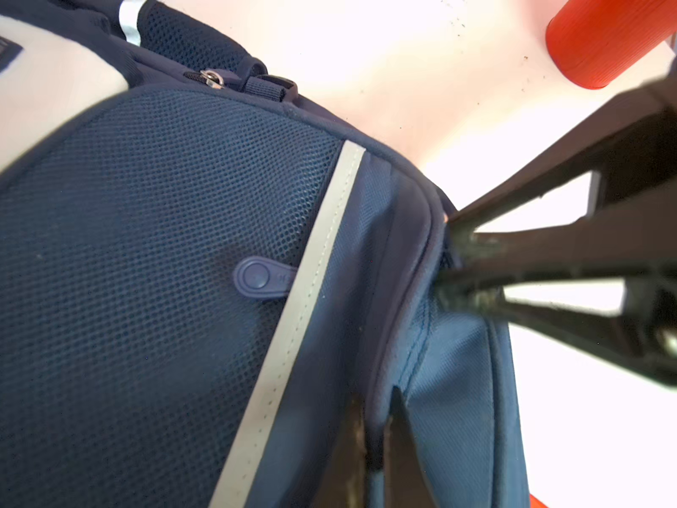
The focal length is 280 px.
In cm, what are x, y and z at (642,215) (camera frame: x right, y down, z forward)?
(7.7, -0.9, 6.6)

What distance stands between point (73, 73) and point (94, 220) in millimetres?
61

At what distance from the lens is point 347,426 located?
0.076 metres

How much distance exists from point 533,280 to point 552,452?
0.246 meters

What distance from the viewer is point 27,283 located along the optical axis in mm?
92

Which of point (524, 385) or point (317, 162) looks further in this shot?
point (524, 385)

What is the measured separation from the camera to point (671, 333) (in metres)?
0.078

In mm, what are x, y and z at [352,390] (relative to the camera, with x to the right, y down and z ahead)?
(5, 43, 98)

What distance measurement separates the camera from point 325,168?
0.396ft

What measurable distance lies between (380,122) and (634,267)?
0.798 feet

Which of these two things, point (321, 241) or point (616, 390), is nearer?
point (321, 241)

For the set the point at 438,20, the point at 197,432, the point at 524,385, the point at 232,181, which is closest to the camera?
the point at 197,432

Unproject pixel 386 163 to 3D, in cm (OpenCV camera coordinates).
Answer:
(2.1, -3.7, 12.3)

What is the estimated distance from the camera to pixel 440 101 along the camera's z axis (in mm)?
289

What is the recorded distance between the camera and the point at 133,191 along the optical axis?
0.105m

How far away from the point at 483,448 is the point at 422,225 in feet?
0.263

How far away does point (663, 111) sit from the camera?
7.9 cm

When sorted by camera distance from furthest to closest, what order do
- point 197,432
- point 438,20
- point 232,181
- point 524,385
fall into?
1. point 438,20
2. point 524,385
3. point 232,181
4. point 197,432

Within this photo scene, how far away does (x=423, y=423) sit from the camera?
0.101 meters

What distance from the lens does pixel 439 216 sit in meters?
0.104

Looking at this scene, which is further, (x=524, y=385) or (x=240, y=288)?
(x=524, y=385)

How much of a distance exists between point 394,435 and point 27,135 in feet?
0.494

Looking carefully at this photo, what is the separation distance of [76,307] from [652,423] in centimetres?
43.7
